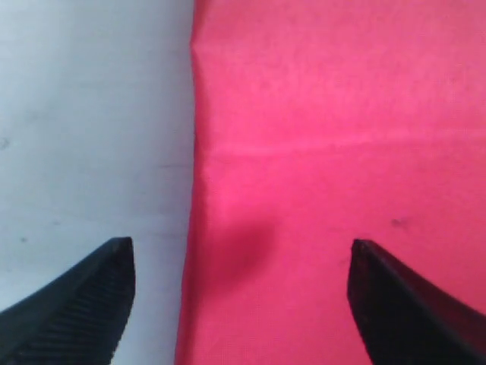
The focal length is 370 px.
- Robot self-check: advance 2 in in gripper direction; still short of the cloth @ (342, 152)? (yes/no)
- no
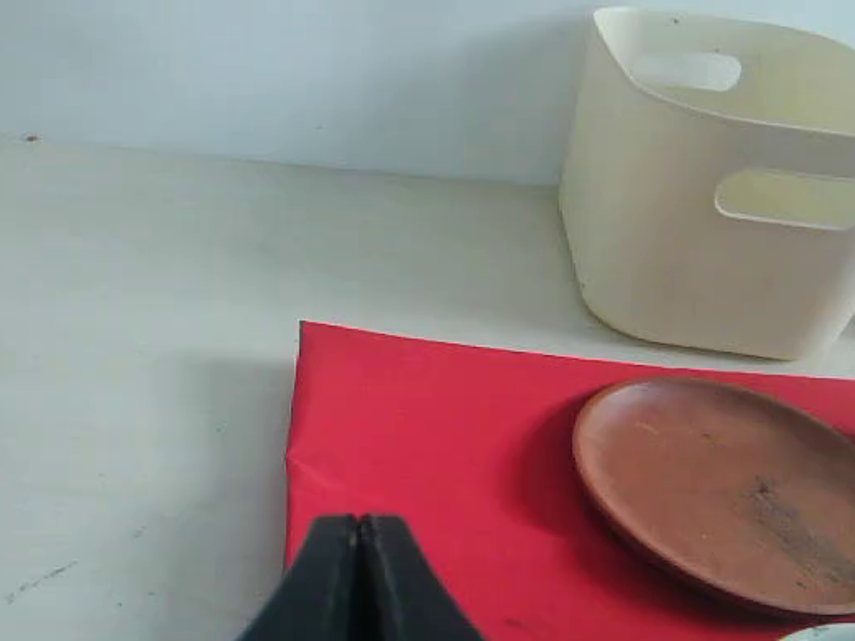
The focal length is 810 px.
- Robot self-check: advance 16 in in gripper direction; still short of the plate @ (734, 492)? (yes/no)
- no
